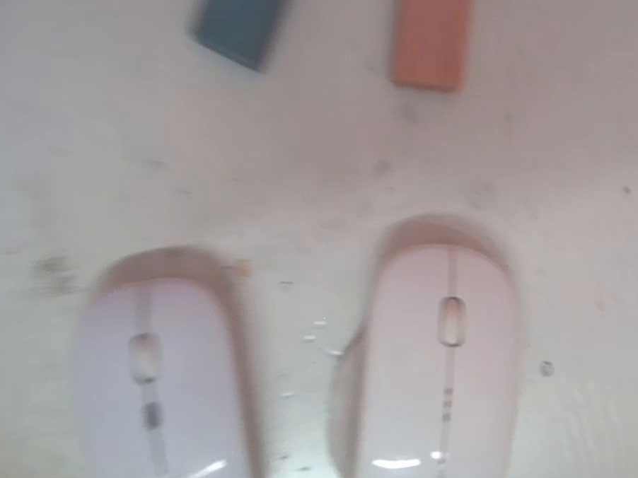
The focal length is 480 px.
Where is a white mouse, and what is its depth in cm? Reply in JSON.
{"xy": [157, 371], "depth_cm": 17.5}
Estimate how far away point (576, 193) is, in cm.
19.5
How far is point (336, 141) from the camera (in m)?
0.19
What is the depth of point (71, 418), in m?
0.19
